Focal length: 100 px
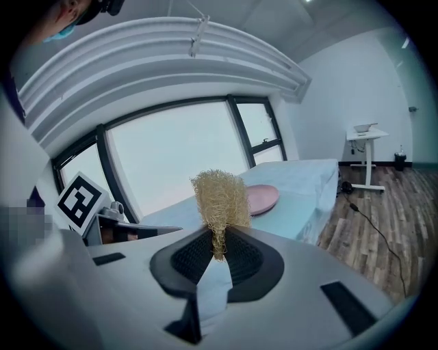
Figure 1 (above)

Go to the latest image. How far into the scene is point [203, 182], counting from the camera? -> 9.9 cm or so.
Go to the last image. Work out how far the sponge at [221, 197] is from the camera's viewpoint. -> 9.7 cm.
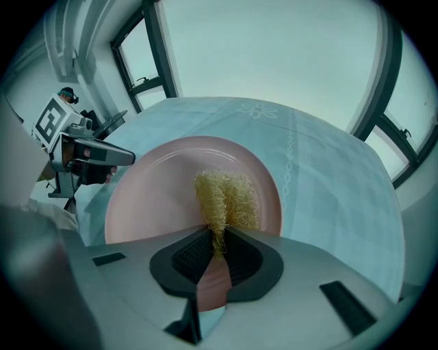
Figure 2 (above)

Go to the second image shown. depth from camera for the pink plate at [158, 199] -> Estimated at 15.4 cm.
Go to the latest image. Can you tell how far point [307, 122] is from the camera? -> Approximately 27.5 cm.
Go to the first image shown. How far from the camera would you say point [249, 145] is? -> About 138.7 cm.
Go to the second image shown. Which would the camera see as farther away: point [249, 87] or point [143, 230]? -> Farther: point [249, 87]
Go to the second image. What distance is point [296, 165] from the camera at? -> Somewhere near 17.5 cm.
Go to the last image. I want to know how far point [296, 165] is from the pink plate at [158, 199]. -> About 26.1 cm.
